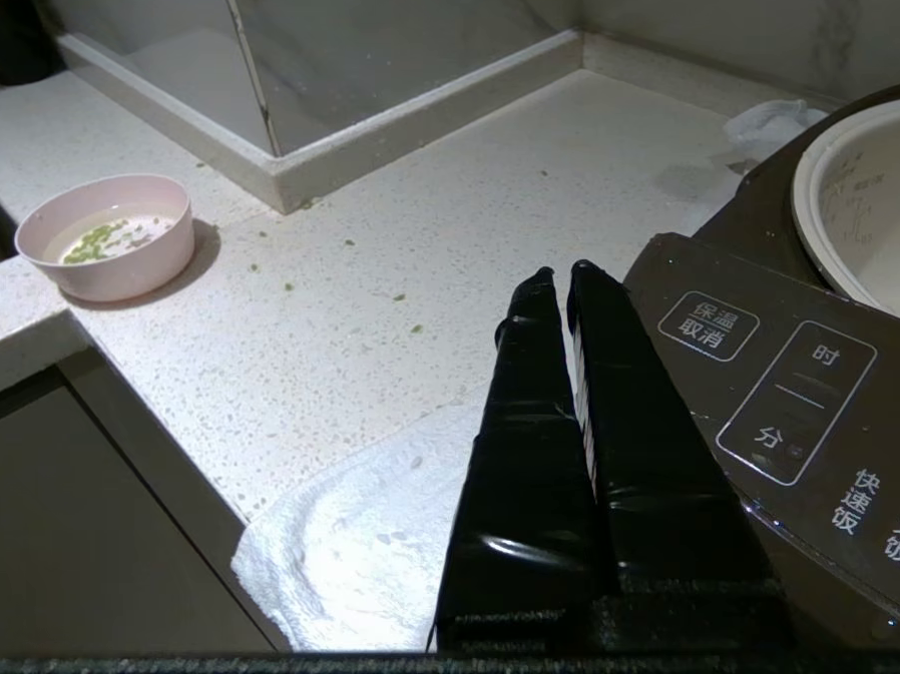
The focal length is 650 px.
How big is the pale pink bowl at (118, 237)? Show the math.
Real span ≈ 12.6 cm
Endpoints: (28, 260), (192, 219)
Apparent span = √((192 - 28)² + (260 - 219)²) = 169 px
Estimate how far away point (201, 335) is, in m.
0.466
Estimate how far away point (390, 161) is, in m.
0.640
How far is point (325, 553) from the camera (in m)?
0.335
